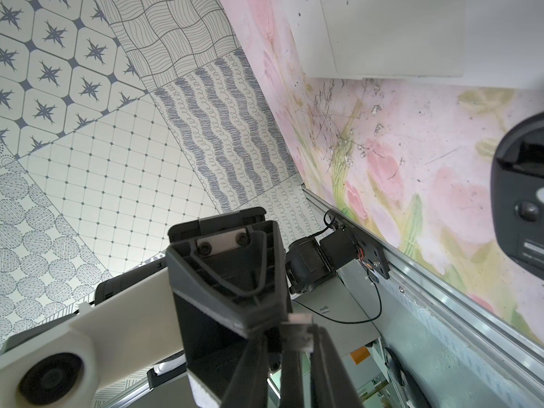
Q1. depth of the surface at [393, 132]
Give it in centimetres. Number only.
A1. 22.0

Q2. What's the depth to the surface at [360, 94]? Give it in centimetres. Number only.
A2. 23.9

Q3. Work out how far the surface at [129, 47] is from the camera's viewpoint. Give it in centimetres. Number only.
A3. 59.9

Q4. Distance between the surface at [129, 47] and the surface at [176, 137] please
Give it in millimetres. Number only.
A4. 211

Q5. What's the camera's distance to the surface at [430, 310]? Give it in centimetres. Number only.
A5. 31.6

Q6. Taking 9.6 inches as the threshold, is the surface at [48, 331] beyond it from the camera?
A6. Nope

